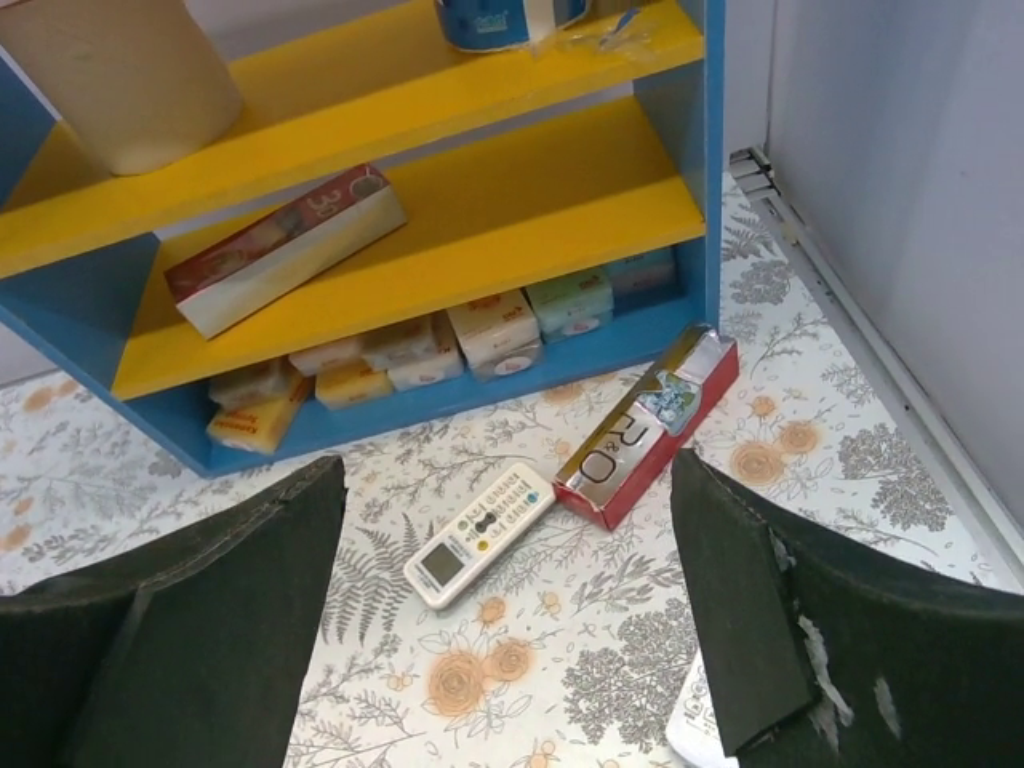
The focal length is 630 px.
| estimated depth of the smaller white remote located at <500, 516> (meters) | 0.491 |
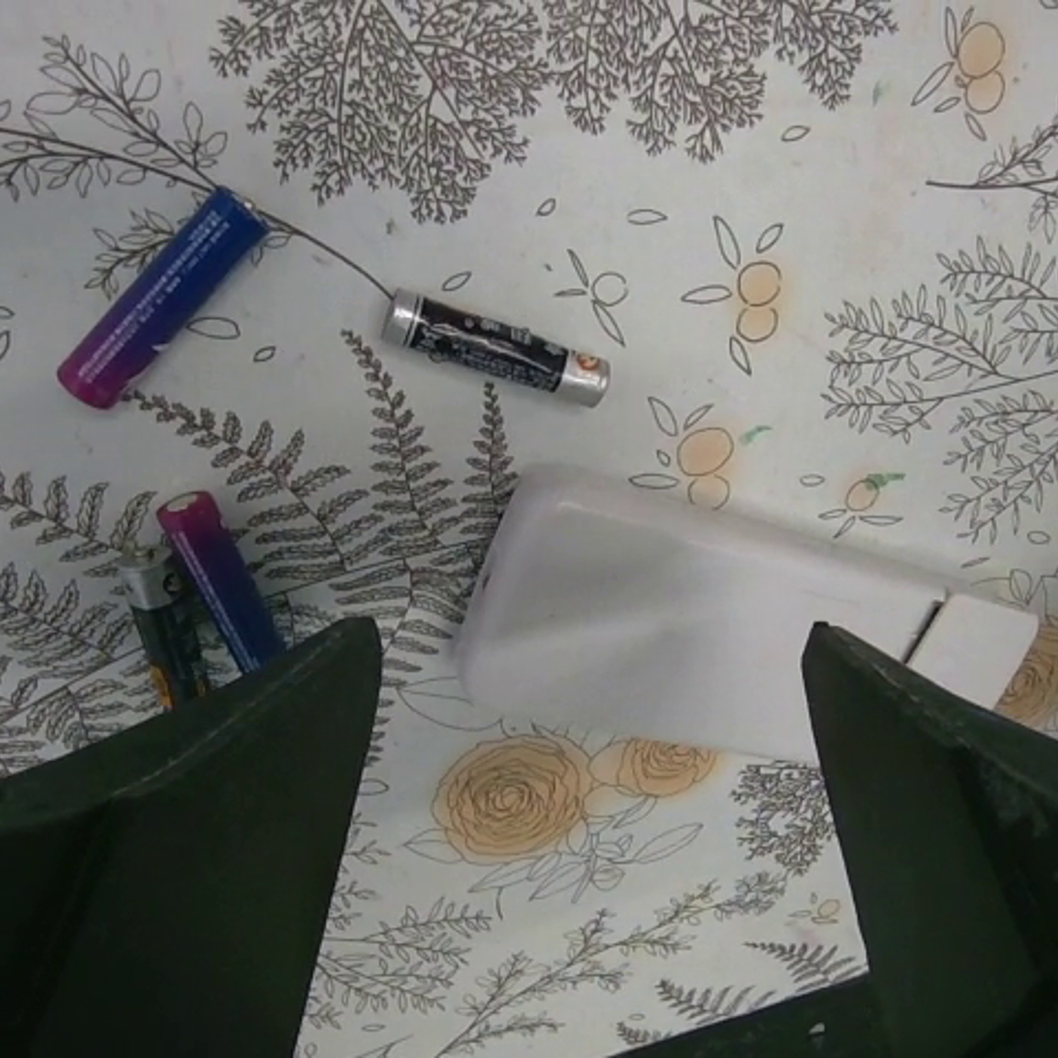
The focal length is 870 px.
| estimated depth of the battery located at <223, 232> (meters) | 0.139 |
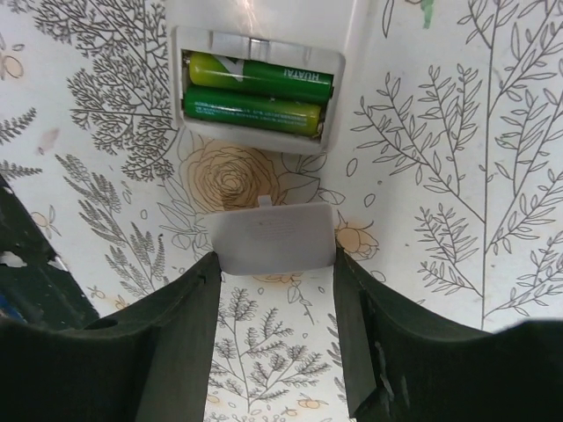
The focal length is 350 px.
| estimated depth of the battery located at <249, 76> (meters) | 0.099 |
